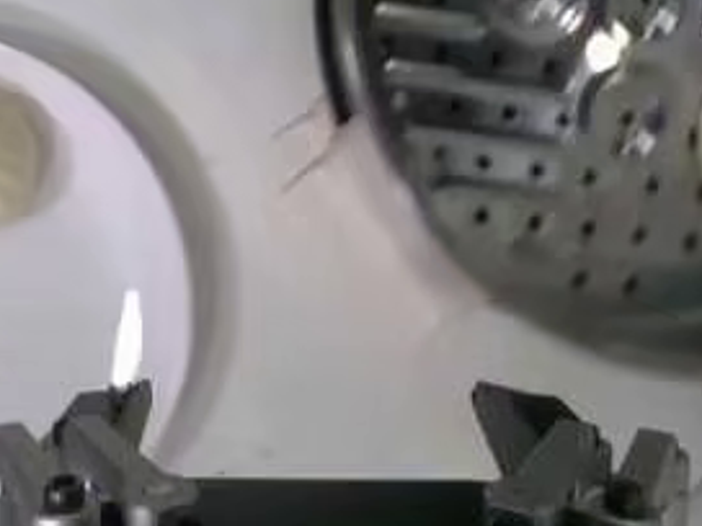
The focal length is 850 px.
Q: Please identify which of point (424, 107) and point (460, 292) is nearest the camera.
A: Point (424, 107) is nearer.
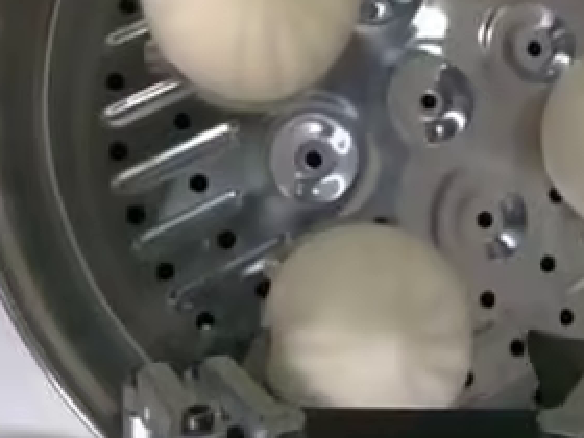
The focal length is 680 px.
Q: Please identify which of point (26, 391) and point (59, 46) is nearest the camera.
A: Point (59, 46) is nearer.
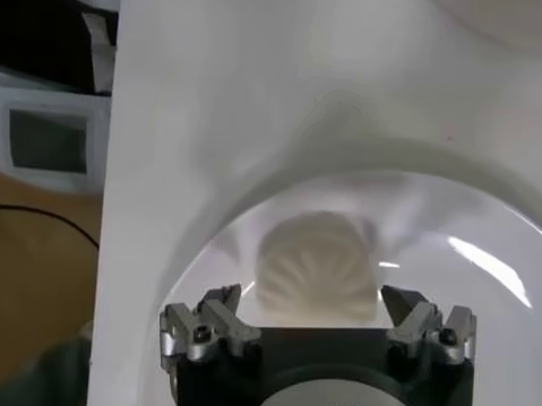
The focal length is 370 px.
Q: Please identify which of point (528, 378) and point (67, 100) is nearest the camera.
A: Point (528, 378) is nearer.
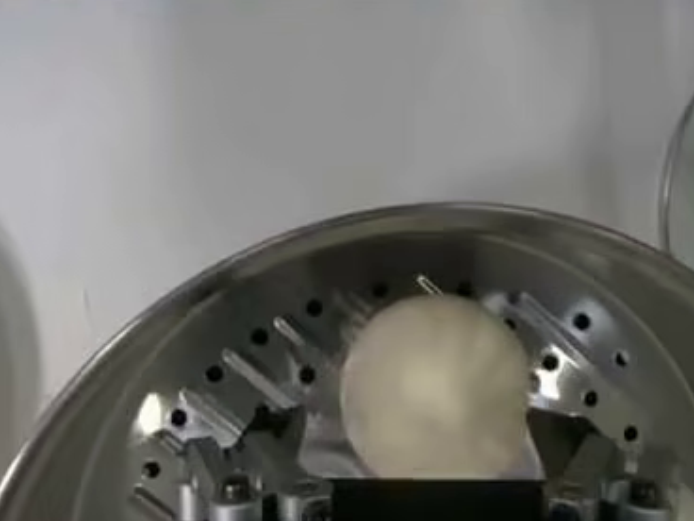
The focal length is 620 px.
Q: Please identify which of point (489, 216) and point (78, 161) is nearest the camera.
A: Point (489, 216) is nearer.
